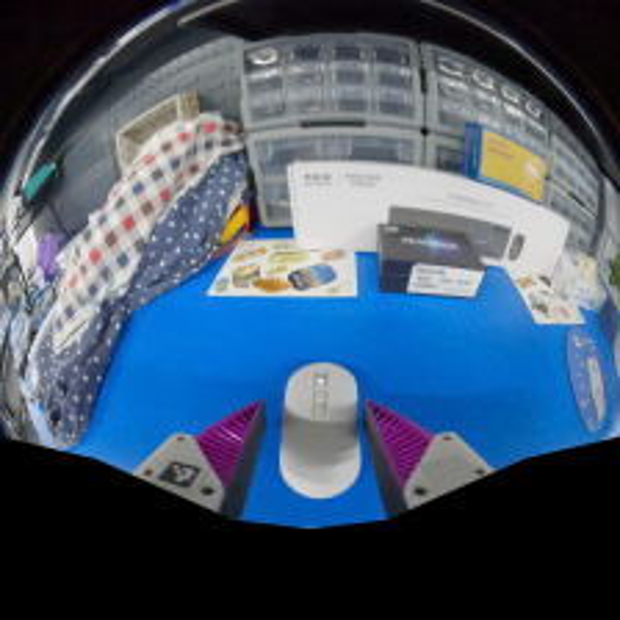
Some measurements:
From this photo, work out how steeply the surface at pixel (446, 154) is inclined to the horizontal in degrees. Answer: ~86°
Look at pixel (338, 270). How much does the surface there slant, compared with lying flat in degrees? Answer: ~1°
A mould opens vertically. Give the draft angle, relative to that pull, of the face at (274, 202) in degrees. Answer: ~1°
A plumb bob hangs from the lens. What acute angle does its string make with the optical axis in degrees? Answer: ~44°
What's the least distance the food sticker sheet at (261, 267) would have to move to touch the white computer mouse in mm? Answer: ~113 mm
